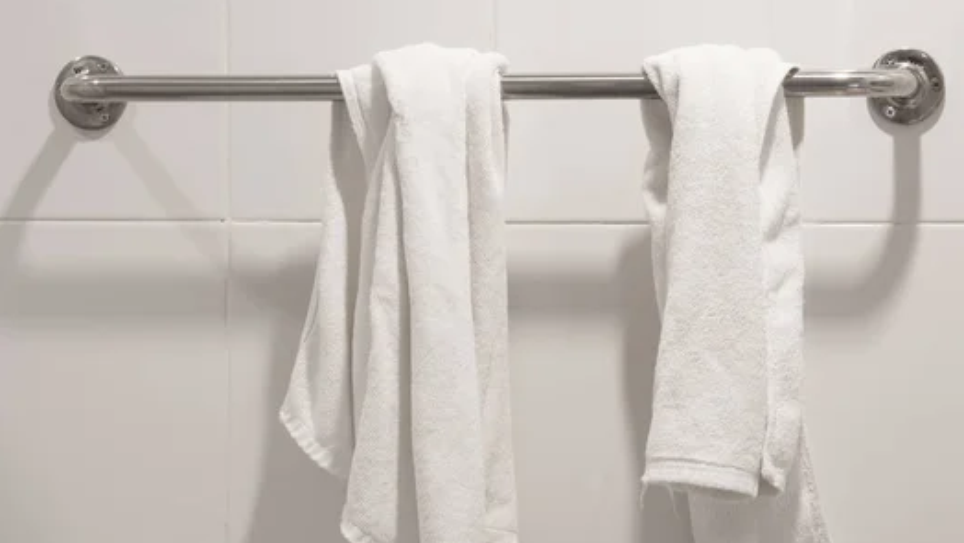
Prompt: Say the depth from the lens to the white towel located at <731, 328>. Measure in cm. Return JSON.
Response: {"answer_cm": 116.3}

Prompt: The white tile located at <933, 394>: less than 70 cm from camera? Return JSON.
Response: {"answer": false}

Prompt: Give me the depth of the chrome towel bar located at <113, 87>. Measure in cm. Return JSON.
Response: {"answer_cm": 125.1}

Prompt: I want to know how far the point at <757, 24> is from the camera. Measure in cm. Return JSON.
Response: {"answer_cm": 130.3}

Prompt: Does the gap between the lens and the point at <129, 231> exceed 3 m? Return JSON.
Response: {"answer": false}

